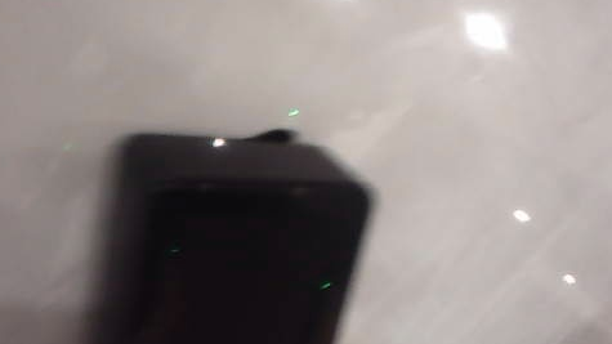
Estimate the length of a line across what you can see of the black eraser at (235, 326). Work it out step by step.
True span ≈ 5.4 cm
Endpoints: (97, 304), (333, 342)
Apparent span = √((333 - 97)² + (342 - 304)²) = 239 px
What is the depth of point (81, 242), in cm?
12.9
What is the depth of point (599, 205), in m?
0.199
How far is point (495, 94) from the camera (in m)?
0.162
